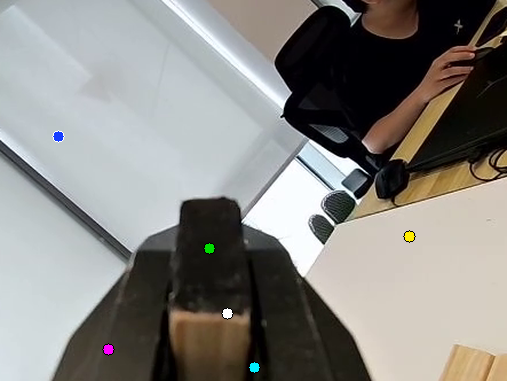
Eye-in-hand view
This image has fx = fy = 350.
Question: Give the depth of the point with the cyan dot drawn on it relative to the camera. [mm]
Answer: About 62 mm.

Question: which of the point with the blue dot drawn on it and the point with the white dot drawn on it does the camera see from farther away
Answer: The point with the blue dot drawn on it is the more distant one.

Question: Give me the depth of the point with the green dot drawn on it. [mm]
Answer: 73 mm from the camera.

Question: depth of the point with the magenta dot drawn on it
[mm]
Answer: The camera is 56 mm from the point with the magenta dot drawn on it.

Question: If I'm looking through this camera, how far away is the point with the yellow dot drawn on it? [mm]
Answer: Roughly 525 mm.

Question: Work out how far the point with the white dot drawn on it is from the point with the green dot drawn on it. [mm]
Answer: My estimate is 17 mm.

